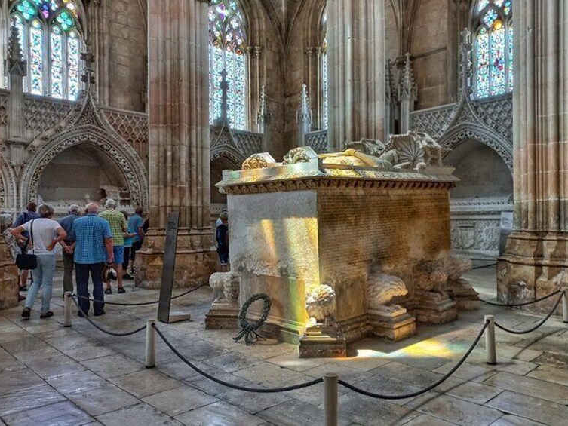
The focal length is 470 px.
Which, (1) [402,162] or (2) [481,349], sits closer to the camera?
(2) [481,349]

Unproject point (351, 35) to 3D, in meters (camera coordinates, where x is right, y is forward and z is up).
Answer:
(1.32, 9.04, 3.44)

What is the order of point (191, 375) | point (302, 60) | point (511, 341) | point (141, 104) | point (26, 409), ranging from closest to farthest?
1. point (26, 409)
2. point (191, 375)
3. point (511, 341)
4. point (141, 104)
5. point (302, 60)

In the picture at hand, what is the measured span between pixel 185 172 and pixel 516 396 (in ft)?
23.8

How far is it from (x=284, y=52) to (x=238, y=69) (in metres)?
2.30

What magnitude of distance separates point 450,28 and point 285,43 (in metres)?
7.15

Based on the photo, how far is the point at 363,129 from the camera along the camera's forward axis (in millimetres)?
9150

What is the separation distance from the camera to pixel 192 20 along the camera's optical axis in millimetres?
9273

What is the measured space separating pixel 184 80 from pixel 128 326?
5334mm

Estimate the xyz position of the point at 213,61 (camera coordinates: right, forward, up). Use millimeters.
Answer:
(-2854, 18875, 6110)

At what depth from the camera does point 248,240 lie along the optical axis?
17.0 feet

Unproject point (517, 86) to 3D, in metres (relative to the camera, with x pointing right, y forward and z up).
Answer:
(3.40, 6.73, 1.85)

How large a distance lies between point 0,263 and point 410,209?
228 inches

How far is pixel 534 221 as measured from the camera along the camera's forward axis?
647 cm

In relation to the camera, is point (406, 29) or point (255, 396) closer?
point (255, 396)

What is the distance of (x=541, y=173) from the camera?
6390 mm

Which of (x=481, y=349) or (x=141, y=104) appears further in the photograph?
(x=141, y=104)

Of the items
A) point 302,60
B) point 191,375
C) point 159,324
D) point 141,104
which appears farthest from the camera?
point 302,60

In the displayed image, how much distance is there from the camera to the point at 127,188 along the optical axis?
1462cm

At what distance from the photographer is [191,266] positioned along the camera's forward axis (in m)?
8.88

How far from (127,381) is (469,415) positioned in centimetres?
251

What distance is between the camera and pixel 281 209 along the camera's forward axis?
4802 mm

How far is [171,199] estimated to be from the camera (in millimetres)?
9125
